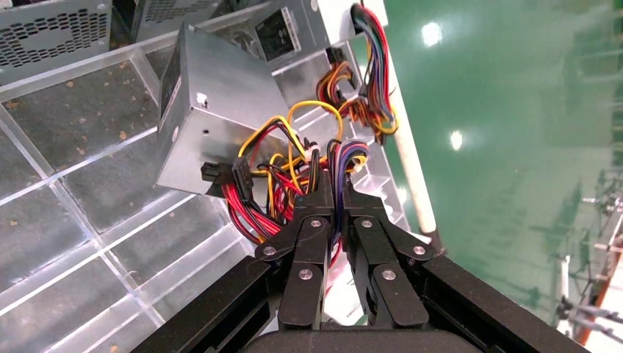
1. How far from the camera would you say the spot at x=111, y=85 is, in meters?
approx. 0.315 m
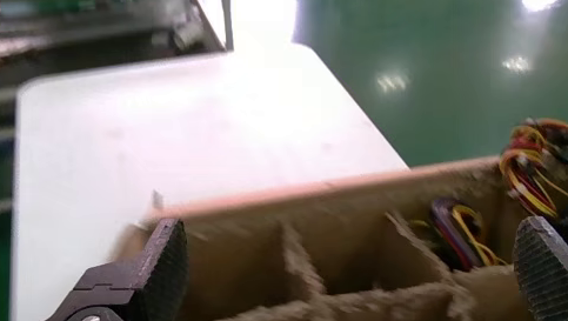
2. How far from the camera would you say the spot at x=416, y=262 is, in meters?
approx. 0.358 m
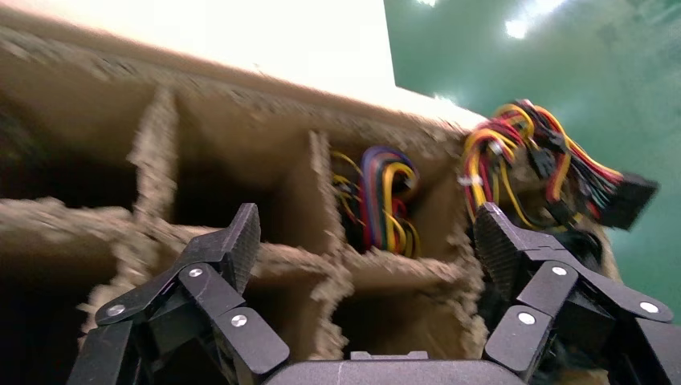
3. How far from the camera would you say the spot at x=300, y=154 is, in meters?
approx. 0.238 m
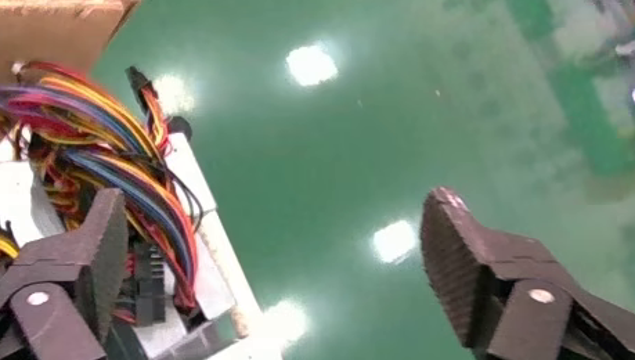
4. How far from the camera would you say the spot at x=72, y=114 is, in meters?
approx. 0.333 m
